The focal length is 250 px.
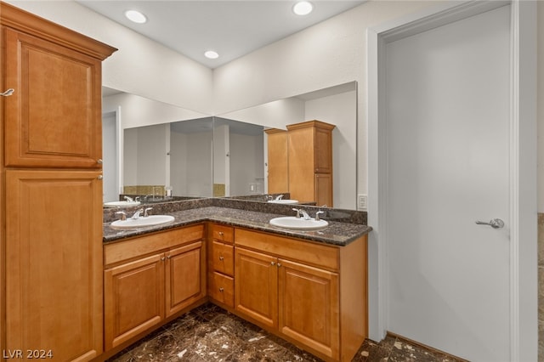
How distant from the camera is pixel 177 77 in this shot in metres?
2.80

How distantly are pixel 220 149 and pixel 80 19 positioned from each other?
1.66 m

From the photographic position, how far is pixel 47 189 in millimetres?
1356

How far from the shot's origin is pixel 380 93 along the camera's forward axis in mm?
1904

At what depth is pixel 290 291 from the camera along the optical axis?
1.77 meters

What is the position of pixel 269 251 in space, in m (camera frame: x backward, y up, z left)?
(-1.88, -0.53, 0.02)

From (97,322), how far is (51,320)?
0.84 feet

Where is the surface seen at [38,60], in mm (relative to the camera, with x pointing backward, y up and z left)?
(-1318, 638, 1237)

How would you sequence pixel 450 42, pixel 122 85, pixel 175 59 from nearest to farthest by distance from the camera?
pixel 450 42, pixel 122 85, pixel 175 59

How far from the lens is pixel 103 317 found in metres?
1.61

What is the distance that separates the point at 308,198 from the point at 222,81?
188 cm

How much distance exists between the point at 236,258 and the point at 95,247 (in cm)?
100

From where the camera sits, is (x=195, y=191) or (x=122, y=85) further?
(x=195, y=191)

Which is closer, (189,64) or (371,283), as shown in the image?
(371,283)

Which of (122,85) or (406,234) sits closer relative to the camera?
(406,234)

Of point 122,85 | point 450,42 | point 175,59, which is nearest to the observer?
point 450,42

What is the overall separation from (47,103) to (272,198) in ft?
5.95

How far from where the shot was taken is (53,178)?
1.38 m

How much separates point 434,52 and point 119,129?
265 cm

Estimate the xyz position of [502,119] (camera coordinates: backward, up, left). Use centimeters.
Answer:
(-154, 38, -142)

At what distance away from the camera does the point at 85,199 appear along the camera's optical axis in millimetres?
1508

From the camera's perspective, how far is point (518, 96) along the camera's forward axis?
4.58 ft

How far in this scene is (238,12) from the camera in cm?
212
